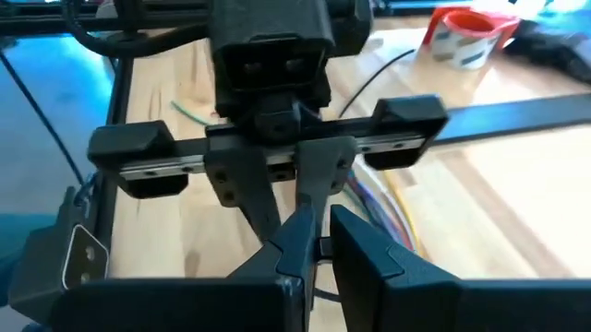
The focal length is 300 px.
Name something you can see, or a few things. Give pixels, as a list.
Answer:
- cables (375,208)

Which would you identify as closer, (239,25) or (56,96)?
(239,25)

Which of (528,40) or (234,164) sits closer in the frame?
(234,164)

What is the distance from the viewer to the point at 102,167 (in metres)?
0.15

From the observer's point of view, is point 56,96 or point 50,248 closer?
point 50,248

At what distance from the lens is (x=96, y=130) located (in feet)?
0.48

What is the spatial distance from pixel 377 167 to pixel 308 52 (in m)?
0.10

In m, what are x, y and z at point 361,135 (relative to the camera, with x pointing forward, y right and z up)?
(0.166, 0.036, 0.018)

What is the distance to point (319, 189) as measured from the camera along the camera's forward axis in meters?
0.15

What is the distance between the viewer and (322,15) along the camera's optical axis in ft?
0.39

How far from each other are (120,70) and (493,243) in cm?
47.3

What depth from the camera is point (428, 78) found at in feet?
1.44

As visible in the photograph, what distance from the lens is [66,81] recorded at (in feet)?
5.71

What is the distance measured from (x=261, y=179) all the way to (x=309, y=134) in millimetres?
37

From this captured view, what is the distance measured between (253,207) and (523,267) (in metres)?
0.23

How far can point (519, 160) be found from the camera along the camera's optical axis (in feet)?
1.08

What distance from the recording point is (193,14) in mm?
497

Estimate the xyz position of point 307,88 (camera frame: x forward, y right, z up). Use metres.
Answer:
(0.153, 0.006, 0.040)
